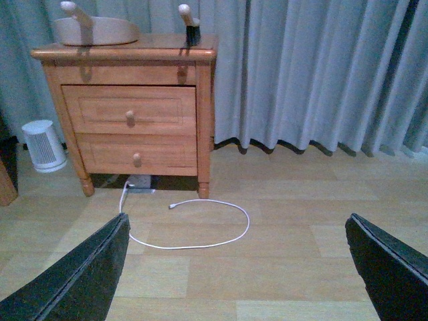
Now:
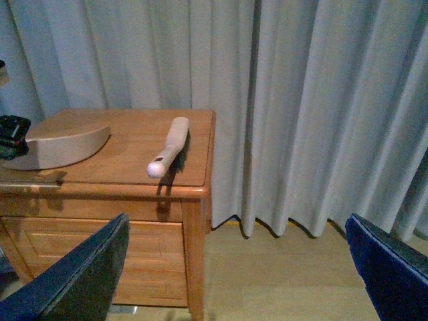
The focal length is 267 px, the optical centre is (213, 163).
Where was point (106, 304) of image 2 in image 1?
on the gripper
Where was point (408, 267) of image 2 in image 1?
on the gripper
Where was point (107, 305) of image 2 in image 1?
on the gripper
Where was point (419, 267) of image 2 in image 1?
on the gripper
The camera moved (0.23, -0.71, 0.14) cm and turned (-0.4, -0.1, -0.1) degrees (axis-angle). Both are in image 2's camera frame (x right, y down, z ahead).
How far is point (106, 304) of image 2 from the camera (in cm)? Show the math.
Match in image 1: it moves with the camera, so can't triangulate
Depth: about 9.0 cm
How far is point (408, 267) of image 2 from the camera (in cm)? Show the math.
Match in image 1: it moves with the camera, so can't triangulate
Depth: about 7.3 cm
